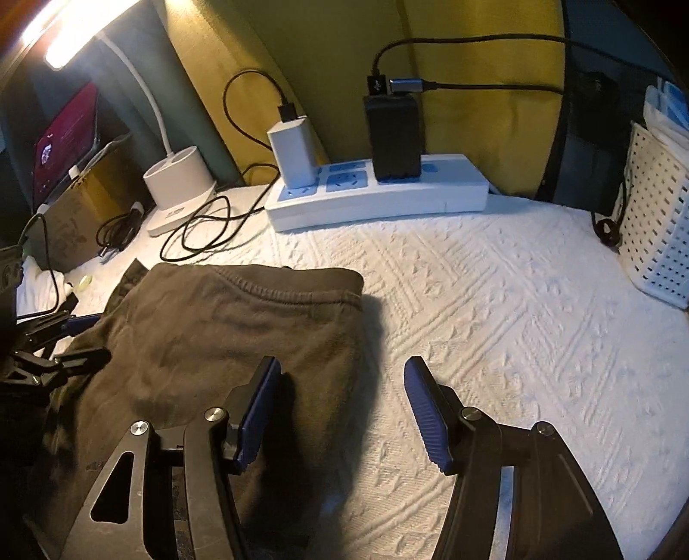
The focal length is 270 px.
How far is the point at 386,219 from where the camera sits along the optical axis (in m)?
0.20

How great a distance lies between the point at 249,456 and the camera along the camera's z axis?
6.8 centimetres

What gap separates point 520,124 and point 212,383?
0.883 ft

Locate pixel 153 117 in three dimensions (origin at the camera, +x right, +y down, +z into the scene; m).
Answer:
(-0.244, -0.230, 0.219)

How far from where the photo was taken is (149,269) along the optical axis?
0.746 feet

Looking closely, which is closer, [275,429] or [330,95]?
[275,429]

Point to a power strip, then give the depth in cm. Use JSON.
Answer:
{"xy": [379, 194], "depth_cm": 18.9}

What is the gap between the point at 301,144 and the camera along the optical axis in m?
0.18

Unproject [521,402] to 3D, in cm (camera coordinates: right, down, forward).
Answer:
(8.4, 5.1, 9.8)

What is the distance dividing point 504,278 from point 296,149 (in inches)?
7.01

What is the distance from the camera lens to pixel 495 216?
0.606 ft

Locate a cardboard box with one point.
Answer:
(82,216)

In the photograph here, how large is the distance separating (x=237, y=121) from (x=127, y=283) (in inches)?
7.67

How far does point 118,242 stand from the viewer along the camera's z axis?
276 millimetres

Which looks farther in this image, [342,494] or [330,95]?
[330,95]

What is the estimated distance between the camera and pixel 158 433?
0.07 meters

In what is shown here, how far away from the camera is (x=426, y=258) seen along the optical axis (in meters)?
0.17

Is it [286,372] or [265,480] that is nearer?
[265,480]

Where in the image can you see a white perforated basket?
(659,233)

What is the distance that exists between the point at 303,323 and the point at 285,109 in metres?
0.18
